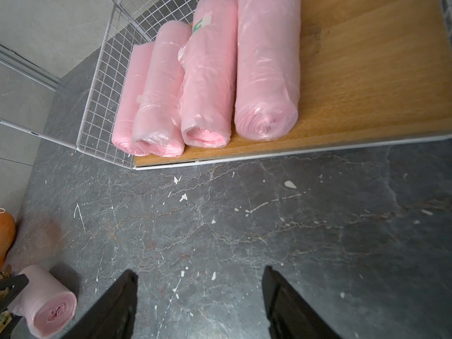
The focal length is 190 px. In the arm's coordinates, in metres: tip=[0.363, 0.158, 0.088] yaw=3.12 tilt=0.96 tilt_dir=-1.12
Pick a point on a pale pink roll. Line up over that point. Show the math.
Pale pink roll: at (268, 20)
Going straight down, the gripper lands at: (255, 265)
Error right in the picture ~ 0.046 m
Error up in the picture ~ 0.155 m
Picture right, in the arm's axes = (cos(yaw), sin(yaw)) = (cos(3.12), sin(3.12)) = (-1.000, 0.022)
Picture up, in the arm's axes = (-sin(yaw), cos(yaw)) = (-0.022, -1.000)
Move = error right * picture right + error up * picture up = 0.046 * (-1.000, 0.022) + 0.155 * (-0.022, -1.000) = (-0.049, -0.154) m
Target = tip + move = (0.363, 0.158) + (-0.049, -0.154) = (0.314, 0.004) m
Length of the move = sqrt((-0.049)**2 + (-0.154)**2) = 0.162 m
Already lined up (within 0.02 m)? 0.162 >= 0.02, so no
